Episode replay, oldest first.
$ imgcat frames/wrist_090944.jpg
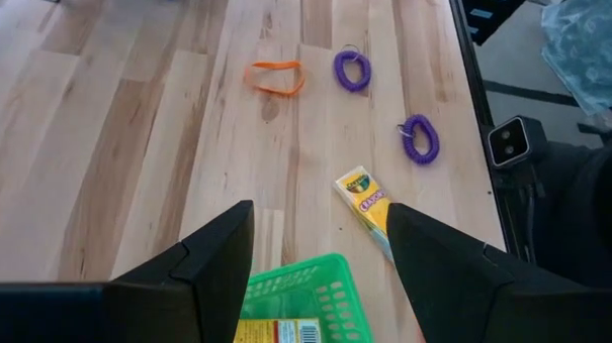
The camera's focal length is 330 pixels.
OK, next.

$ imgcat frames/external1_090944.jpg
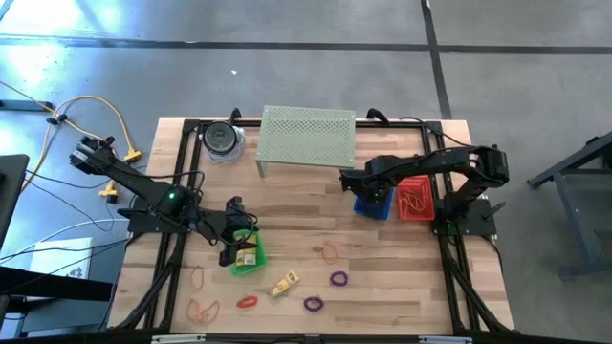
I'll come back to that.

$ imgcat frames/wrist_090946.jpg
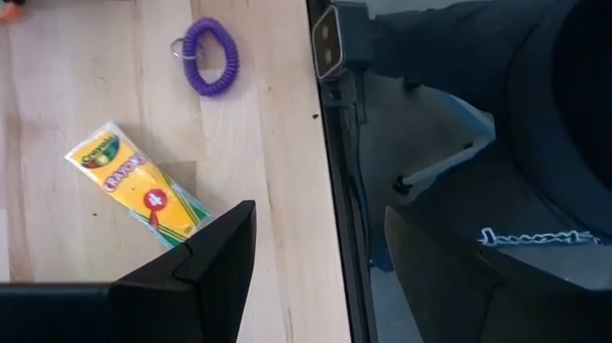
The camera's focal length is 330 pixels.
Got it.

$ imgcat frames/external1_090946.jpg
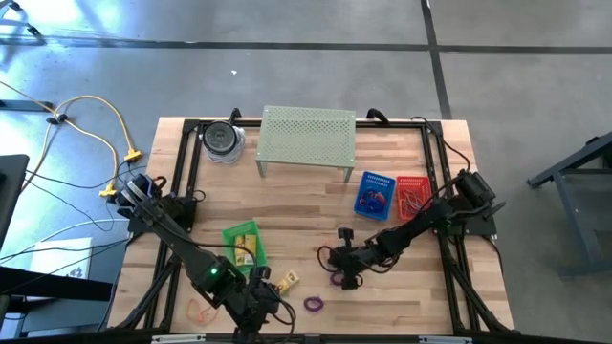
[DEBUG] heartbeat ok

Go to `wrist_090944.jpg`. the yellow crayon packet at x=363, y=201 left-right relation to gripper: right
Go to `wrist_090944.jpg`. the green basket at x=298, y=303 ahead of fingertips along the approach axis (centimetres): 11.0
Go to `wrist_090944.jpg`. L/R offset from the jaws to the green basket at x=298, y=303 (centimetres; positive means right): -0.4
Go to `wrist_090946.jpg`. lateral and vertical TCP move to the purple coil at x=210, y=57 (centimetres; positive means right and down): (-7.3, -4.7)
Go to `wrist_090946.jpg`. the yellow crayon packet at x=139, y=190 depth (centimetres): 21.7
